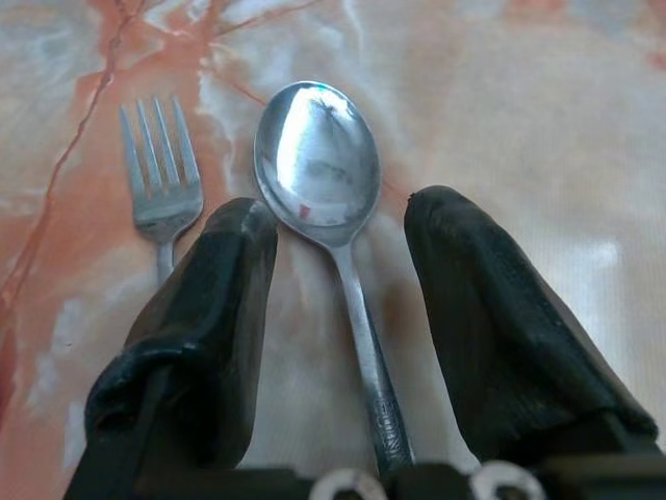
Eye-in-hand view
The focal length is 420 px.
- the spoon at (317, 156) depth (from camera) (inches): 5.2
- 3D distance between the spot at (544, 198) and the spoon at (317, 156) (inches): 3.0
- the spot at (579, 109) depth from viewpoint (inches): 6.3
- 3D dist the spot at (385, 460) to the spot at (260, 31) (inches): 7.2
